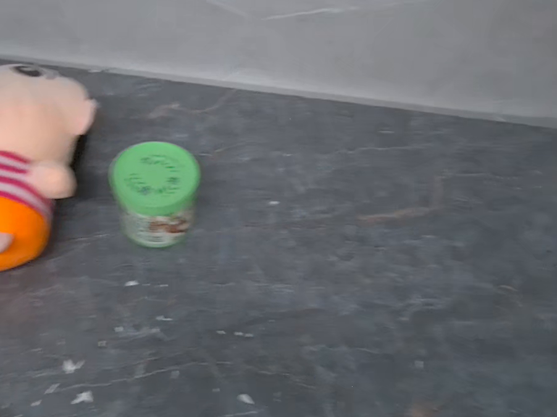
If the green-lidded jar is nudged a bit to the left in the camera view, does the horizontal gap between it and the plush toy shrink?
Yes.
To slide the green-lidded jar toward the centre of the photo, which side of it should I push, left or right?
Left.
Where should a highlight box go to cover the plush toy, left or right?
Left.
